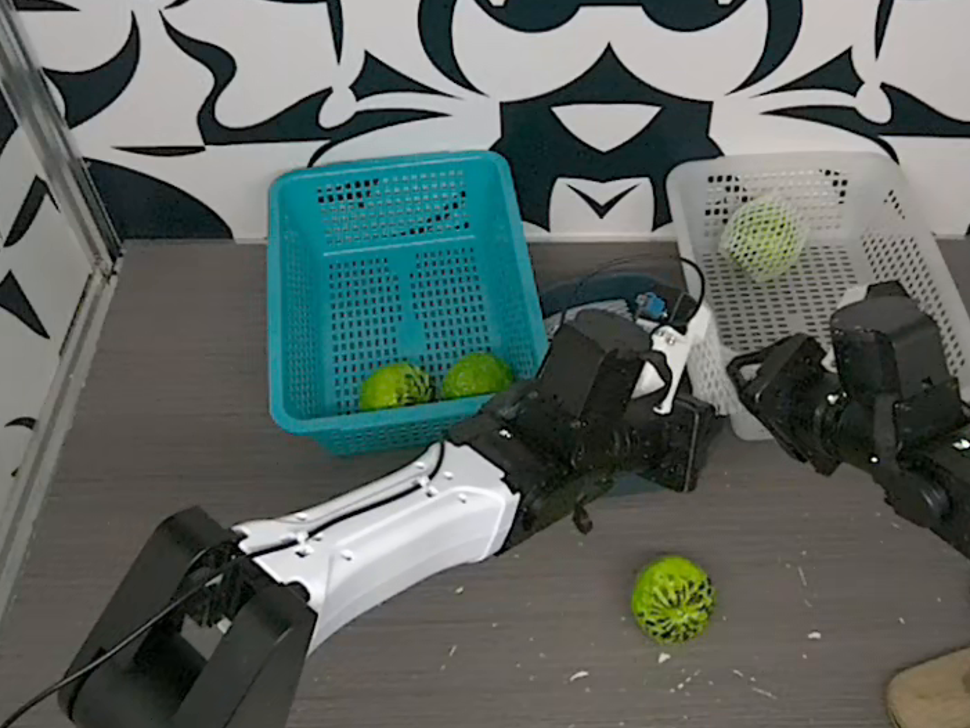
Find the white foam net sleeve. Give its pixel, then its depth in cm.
(763, 237), 112.8 cm
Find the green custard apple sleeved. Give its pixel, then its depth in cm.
(763, 241), 113.1 cm
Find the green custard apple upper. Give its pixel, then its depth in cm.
(673, 602), 88.0 cm
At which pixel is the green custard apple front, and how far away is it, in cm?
(392, 386), 101.2 cm
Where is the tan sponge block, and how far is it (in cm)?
(931, 696), 86.1 cm
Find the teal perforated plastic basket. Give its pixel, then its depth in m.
(375, 263), 1.201 m
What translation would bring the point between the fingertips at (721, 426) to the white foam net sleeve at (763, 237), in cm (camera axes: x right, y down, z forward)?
8.5, -18.5, 25.9
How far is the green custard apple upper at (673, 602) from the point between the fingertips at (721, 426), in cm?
15.4
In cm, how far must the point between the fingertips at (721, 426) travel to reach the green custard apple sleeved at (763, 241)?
33.0
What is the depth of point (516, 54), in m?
1.085
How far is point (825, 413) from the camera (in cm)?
73.0
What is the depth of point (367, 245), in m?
1.206
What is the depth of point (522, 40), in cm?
107.8
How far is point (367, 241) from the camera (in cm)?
120.7
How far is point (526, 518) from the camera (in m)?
0.655
